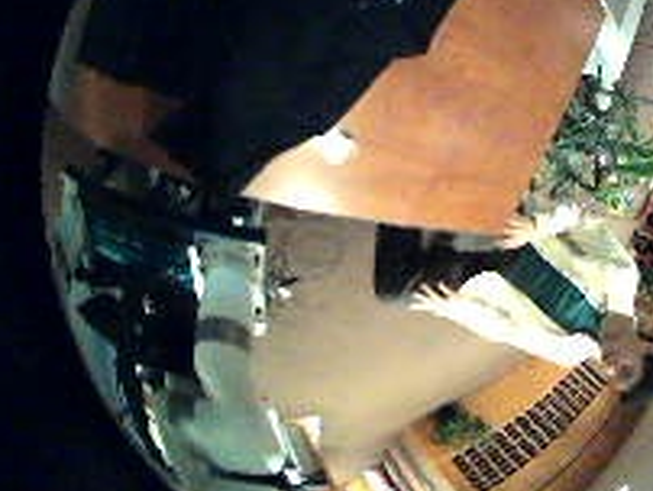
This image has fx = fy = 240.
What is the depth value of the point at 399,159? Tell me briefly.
Close to 33 cm.
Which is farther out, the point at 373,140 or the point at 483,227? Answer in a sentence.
The point at 483,227 is deeper.
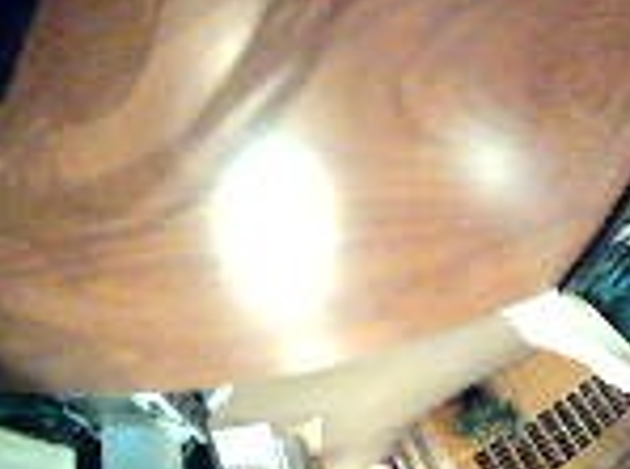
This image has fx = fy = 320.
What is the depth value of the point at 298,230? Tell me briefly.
Close to 12 cm.
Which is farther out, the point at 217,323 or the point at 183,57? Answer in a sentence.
The point at 217,323 is deeper.
